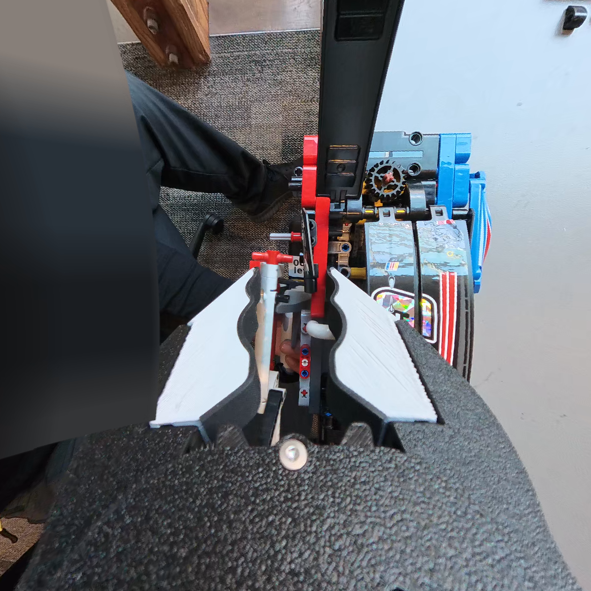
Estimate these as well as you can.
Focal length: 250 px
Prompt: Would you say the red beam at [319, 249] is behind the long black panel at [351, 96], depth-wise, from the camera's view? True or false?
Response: True

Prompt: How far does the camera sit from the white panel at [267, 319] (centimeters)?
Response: 14 cm

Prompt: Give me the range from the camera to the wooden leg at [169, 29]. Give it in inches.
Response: 28 in

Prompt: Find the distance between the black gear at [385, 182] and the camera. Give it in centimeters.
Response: 13 cm

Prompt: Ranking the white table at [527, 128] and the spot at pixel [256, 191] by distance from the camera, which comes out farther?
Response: The spot at pixel [256, 191]

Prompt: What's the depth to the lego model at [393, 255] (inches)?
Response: 5 in

